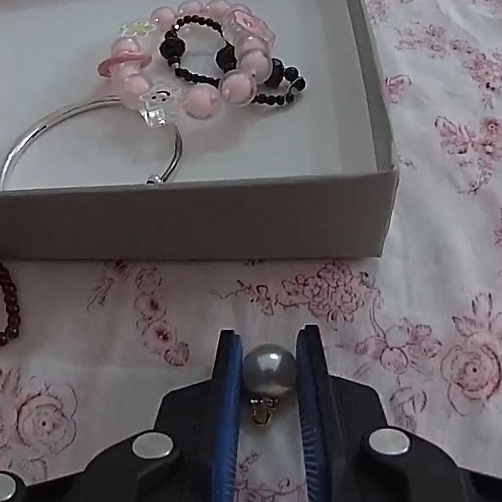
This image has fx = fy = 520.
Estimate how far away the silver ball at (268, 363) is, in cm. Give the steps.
Physical size ≈ 1.3 cm
Endpoints: (268, 344), (268, 398)
Size in pixels = 398 − 344 = 54 px
Distance = focal length × physical size / size in pixels = 520 × 1.3 / 54 = 12.5 cm
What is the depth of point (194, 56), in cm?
21.3
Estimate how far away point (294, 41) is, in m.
0.219
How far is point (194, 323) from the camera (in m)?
0.137
